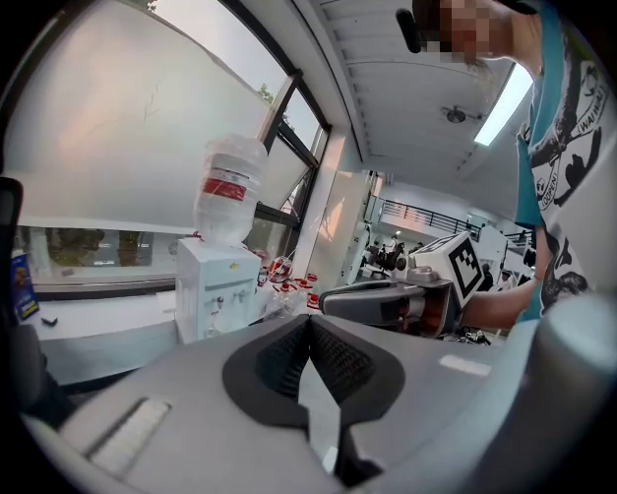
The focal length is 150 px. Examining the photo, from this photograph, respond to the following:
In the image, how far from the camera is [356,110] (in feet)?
4.97

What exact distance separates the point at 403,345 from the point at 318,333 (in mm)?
54

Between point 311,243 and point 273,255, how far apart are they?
564mm

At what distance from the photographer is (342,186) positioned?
1726 millimetres

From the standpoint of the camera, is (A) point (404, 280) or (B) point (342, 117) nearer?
(A) point (404, 280)

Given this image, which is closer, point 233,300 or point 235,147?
point 235,147

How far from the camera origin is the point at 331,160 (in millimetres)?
1800

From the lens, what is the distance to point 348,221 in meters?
1.69

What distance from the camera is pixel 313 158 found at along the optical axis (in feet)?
5.67

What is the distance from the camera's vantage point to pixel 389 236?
5276 mm

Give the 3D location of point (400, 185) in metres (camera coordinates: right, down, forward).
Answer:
(3.547, -2.390, 4.994)

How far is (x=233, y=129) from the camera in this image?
2.862 feet

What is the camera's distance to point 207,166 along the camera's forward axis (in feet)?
1.53

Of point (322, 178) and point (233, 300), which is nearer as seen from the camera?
point (233, 300)

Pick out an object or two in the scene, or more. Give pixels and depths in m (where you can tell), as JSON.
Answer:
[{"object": "dispenser", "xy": [217, 290], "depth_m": 0.522}, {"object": "large clear bottle", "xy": [229, 188]}]

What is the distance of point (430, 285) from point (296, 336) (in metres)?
0.14

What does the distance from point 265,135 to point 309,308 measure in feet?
4.75

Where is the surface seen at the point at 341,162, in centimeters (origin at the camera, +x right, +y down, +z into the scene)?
(46.1, -116.5, 186.8)
